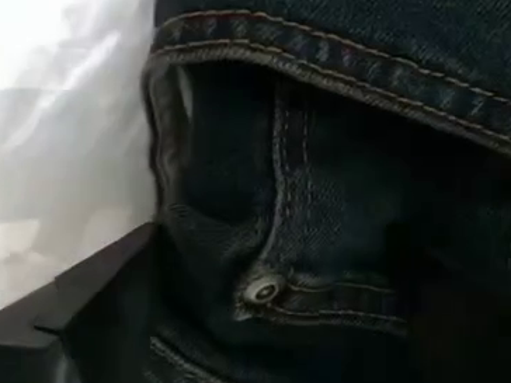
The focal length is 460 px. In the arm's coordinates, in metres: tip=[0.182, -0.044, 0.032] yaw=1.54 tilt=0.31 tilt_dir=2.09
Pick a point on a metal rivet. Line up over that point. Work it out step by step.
Metal rivet: pixel (266, 289)
Spot straight below the gripper: (274, 247)
Gap right in the image ≈ -0.006 m
Gap up in the image ≈ -0.006 m
Image right, in the arm's axes = (cos(yaw), sin(yaw)) = (cos(1.54), sin(1.54)) = (0.031, 1.000)
Image up, in the arm's axes = (-sin(yaw), cos(yaw)) = (-1.000, 0.031)
Move = gap right × image right + gap up × image up = -0.006 × (0.031, 1.000) + (-0.006) × (-1.000, 0.031) = (0.006, -0.006) m
Goal = tip + move = (0.182, -0.044) + (0.006, -0.006) = (0.188, -0.050) m
Length of the move = √(0.006² + (-0.006)²) = 0.008 m
Lined up before moving (within 0.02 m)? 0.008 < 0.02, so yes
